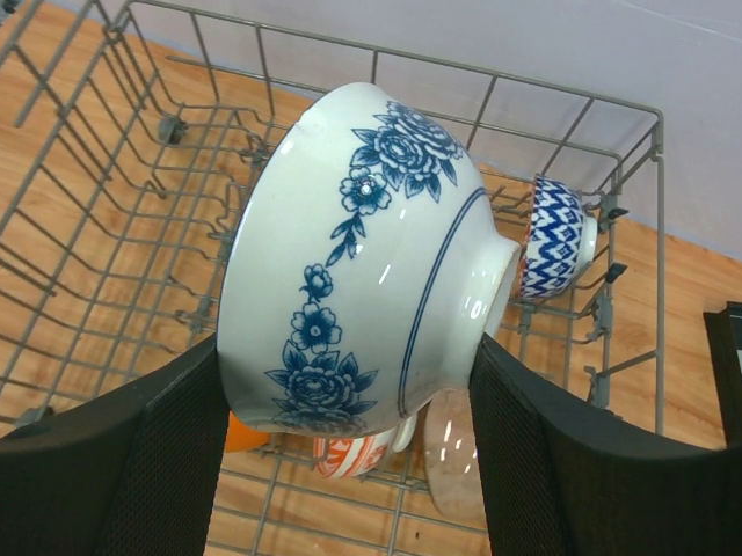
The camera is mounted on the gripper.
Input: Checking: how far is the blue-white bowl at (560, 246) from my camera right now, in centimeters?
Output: 40
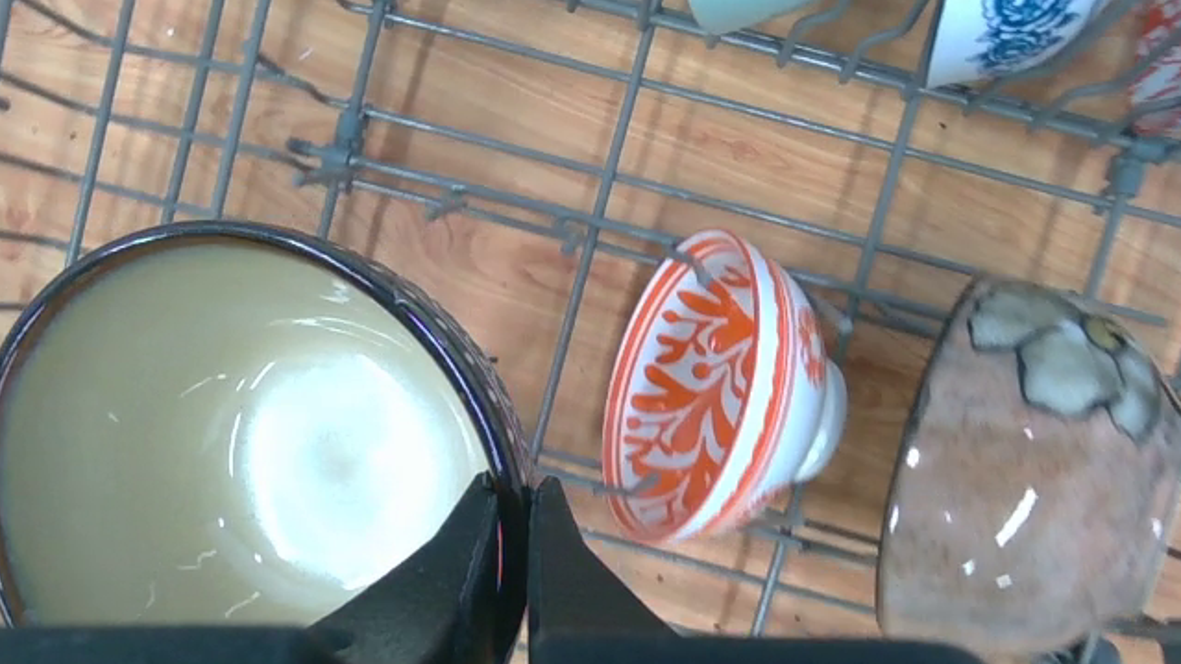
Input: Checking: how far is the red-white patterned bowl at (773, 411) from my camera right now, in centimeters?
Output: 24
